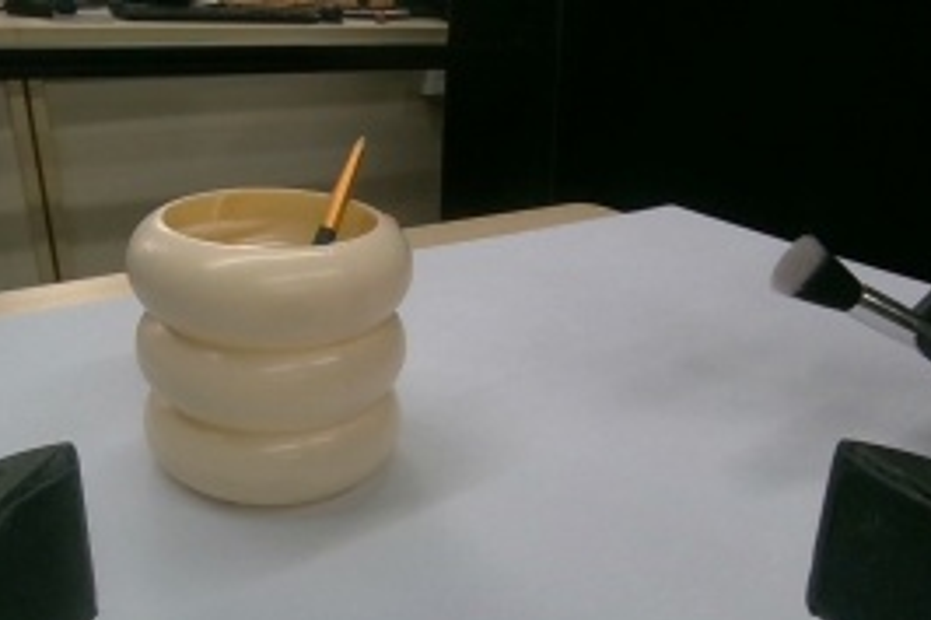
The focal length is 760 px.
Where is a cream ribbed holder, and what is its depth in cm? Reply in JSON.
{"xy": [271, 341], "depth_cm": 24.9}
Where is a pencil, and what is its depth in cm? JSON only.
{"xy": [337, 201], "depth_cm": 29.3}
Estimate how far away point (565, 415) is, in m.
0.358
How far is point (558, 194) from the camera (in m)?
1.597
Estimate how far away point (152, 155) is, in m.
1.520
